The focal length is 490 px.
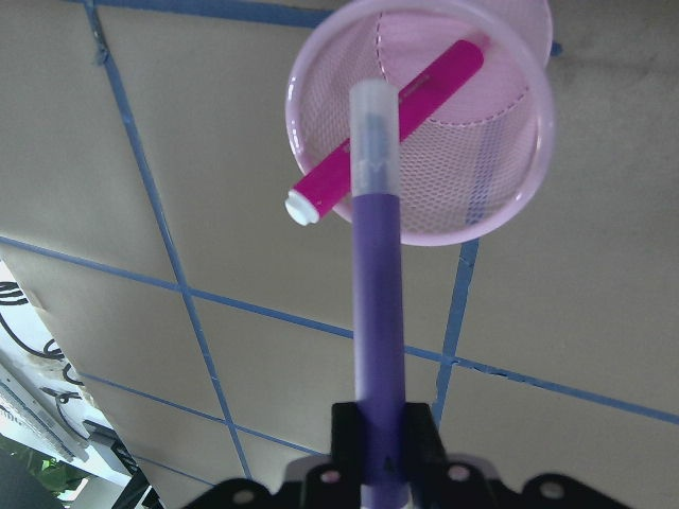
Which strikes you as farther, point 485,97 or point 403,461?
point 485,97

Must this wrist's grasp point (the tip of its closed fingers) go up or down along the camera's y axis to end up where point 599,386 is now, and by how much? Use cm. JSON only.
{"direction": "down", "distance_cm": 3.5}

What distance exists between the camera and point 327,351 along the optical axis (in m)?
0.436

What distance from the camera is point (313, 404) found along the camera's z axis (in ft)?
1.660

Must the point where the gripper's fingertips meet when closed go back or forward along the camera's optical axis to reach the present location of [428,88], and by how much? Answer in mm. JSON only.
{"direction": "forward", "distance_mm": 29}

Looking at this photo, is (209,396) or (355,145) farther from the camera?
(209,396)

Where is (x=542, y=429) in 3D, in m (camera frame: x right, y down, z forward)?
(0.164, 0.142, 0.403)

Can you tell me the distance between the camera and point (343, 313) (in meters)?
0.394

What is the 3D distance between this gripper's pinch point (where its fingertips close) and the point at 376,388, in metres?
0.025

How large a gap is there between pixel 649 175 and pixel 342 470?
21.8 centimetres

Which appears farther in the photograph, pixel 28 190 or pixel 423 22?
pixel 28 190

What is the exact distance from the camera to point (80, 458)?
3.974 ft

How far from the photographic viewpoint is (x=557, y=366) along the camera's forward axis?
1.149 ft

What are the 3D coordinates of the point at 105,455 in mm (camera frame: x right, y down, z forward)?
(-521, 438, 1079)

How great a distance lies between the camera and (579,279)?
0.296 metres

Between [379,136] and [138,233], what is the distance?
12.75 inches

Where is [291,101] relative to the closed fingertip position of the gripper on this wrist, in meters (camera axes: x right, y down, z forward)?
(-0.030, -0.111, 0.010)

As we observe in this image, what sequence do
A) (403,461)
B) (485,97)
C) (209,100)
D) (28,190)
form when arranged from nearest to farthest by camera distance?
(403,461), (485,97), (209,100), (28,190)

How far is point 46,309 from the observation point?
578mm

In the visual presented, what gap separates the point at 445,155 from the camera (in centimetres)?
23.3

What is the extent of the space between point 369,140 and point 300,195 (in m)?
0.034

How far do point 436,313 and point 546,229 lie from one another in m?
0.107

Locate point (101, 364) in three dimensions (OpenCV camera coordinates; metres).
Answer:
(-0.307, 0.137, 0.627)

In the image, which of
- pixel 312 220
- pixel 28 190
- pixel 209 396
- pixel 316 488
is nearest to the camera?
pixel 316 488

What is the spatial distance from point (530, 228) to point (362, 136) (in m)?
0.169

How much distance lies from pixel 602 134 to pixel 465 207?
9.8cm

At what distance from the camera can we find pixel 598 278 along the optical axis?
0.956 feet
